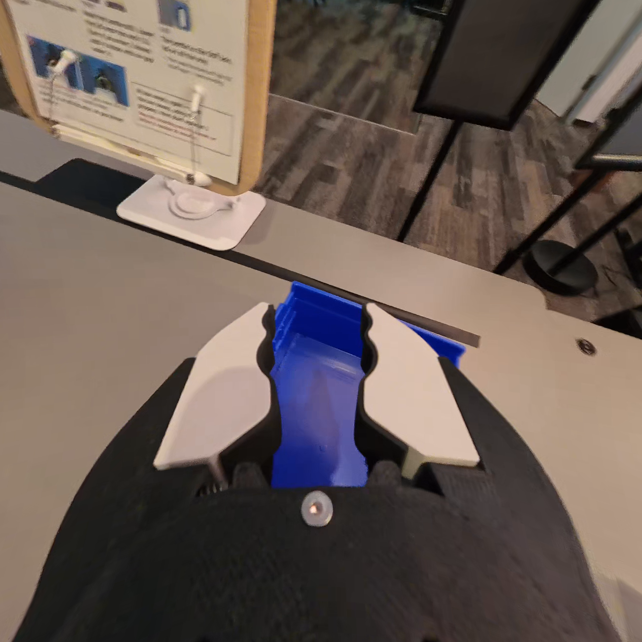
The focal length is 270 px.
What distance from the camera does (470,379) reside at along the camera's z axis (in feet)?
1.308

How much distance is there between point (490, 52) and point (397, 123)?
7.414 ft

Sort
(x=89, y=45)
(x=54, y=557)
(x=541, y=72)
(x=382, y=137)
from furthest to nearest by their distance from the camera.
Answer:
(x=382, y=137)
(x=541, y=72)
(x=89, y=45)
(x=54, y=557)

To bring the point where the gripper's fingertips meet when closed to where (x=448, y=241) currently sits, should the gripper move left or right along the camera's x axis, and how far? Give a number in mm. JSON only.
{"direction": "right", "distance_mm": 783}

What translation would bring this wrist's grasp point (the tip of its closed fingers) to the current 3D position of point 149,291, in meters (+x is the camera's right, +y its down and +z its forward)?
(-0.255, -0.038, 0.259)

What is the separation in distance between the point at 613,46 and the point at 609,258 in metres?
2.335

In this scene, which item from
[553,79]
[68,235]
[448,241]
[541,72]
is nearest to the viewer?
[68,235]

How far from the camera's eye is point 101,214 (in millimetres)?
470

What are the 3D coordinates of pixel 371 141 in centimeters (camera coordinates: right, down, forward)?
(40.5, -144.5, 217.0)

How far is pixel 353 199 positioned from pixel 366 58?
2716mm

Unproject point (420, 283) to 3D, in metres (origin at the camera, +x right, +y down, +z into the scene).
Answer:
(0.178, -0.067, 0.482)

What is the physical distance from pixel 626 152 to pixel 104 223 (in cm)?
91.0

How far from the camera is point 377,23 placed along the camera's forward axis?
13.216 feet

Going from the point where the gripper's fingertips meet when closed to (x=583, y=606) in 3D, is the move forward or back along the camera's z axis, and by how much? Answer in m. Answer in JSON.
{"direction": "back", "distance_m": 0.103}

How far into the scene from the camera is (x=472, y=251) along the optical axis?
1621mm

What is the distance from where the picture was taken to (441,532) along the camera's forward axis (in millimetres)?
47

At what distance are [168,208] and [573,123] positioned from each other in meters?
4.282

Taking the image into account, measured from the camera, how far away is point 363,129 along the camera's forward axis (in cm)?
225.7

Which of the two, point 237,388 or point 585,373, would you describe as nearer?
point 237,388

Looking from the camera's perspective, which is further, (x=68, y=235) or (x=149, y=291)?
(x=68, y=235)

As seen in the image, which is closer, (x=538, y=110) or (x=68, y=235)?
(x=68, y=235)

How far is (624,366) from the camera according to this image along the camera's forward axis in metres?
0.464

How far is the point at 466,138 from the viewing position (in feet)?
7.847

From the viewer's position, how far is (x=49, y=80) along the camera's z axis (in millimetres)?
325

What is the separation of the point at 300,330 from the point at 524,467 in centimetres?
33.7

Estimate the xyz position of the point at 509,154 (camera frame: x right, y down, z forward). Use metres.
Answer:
(1.636, -1.447, 2.338)

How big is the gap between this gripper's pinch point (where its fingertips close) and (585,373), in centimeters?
52.9
